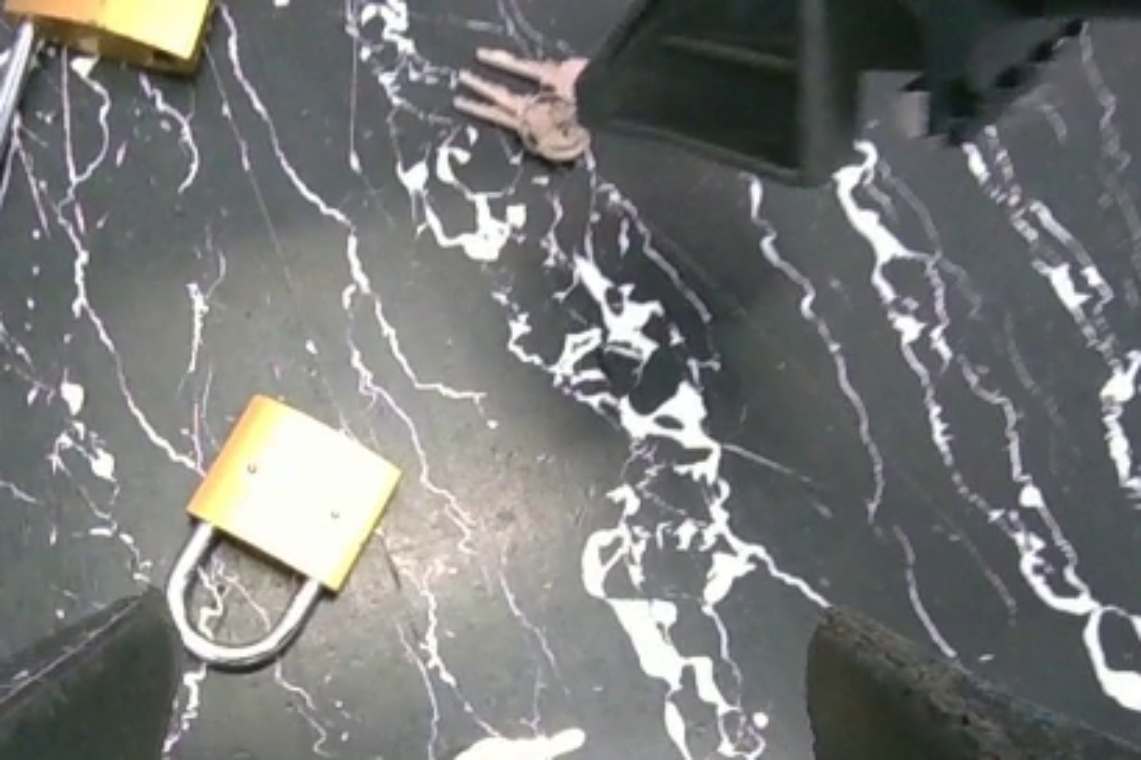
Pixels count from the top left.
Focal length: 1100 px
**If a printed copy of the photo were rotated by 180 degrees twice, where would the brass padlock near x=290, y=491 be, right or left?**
Left

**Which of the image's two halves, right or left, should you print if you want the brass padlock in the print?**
Left

